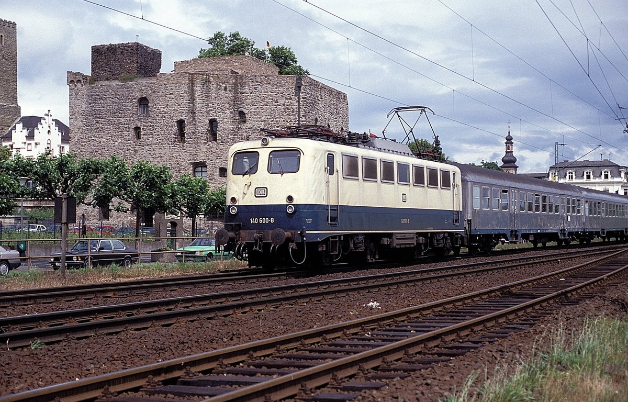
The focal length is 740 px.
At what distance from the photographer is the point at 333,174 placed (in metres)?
18.4

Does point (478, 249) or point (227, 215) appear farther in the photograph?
point (478, 249)

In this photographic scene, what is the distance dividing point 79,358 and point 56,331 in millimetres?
1465

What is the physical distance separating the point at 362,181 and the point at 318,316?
8832mm

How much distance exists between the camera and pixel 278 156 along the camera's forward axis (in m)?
18.2

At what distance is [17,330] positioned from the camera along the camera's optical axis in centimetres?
986

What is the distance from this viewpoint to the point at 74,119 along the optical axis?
6159 centimetres

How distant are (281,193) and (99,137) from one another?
152 feet

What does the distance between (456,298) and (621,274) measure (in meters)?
9.48

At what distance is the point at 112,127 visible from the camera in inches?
2382

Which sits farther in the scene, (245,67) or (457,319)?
(245,67)

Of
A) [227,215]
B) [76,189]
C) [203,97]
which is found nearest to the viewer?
[227,215]

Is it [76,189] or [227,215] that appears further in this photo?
[76,189]

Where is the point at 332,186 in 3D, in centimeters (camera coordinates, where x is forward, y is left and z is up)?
(1836, -45, 37)

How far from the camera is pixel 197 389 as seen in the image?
6.57m

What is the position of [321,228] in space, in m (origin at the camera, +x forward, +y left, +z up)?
(17.94, -0.18, -0.67)

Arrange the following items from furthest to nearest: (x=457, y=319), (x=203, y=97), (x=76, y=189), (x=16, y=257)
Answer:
(x=203, y=97) > (x=76, y=189) > (x=16, y=257) > (x=457, y=319)

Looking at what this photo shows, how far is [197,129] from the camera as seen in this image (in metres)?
57.5

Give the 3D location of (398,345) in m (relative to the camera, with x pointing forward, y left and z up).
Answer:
(8.29, -0.95, -1.62)

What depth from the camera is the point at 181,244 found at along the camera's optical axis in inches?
1523

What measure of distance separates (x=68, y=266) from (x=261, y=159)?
11728 mm

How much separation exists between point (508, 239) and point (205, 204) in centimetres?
2268

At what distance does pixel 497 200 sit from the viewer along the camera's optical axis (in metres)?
29.5
